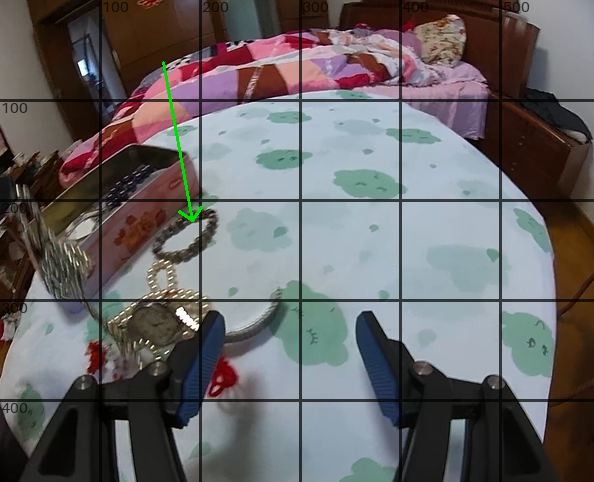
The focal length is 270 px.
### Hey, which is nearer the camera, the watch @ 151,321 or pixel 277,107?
The watch @ 151,321

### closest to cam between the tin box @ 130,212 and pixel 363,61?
The tin box @ 130,212

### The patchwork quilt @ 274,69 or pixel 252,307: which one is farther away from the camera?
The patchwork quilt @ 274,69

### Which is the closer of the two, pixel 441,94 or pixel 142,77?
Pixel 441,94

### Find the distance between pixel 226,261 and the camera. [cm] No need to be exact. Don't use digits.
Twenty centimetres

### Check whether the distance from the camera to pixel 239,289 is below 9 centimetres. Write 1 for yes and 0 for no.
0

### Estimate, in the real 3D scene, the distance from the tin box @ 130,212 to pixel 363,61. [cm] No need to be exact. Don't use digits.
One hundred thirteen centimetres

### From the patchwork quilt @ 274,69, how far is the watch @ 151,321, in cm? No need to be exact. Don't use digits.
Ninety-nine centimetres

